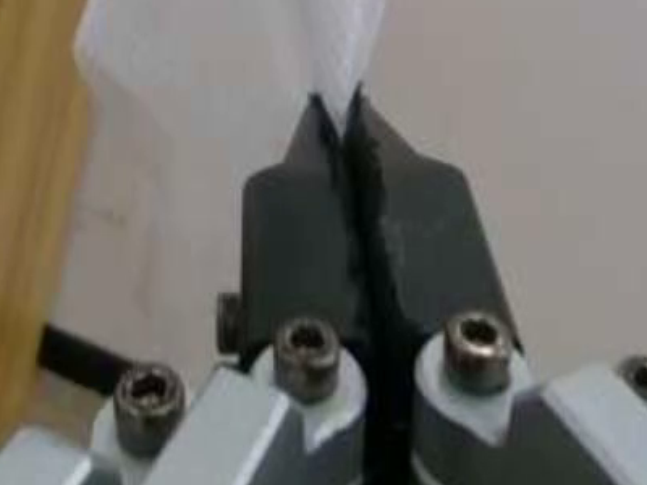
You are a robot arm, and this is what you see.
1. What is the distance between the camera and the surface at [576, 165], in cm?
around 116.6 cm
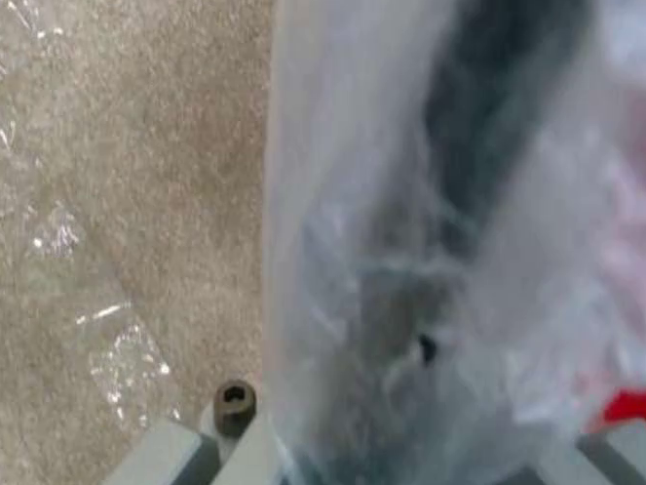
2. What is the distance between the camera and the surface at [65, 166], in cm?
around 28.2 cm
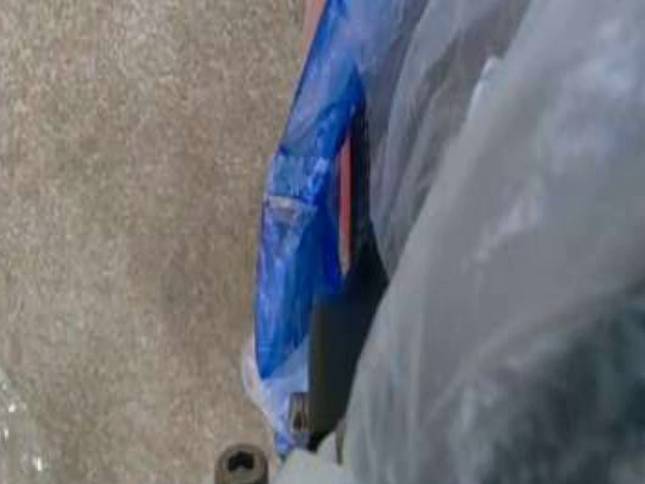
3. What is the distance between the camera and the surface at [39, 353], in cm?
around 29.2 cm
